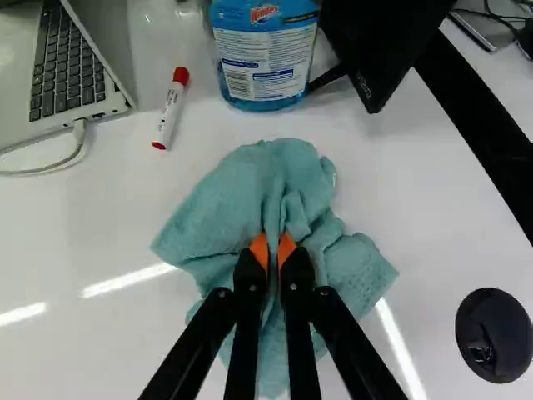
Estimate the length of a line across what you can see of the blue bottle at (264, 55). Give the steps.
Real size ≈ 9.6 cm
Edge pixels: (218, 55), (313, 55)
Size in the image = 313 - 218 = 95 px
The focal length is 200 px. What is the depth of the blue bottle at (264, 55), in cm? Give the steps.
Distance = focal length · real size / size in the image = 200 · 9.6 / 95 = 20.2 cm
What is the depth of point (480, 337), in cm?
19.0
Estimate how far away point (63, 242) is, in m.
0.21
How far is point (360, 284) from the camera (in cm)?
17.4
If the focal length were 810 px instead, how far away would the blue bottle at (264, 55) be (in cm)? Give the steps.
Distance = focal length · real size / size in the image = 810 · 9.6 / 95 = 81.9 cm
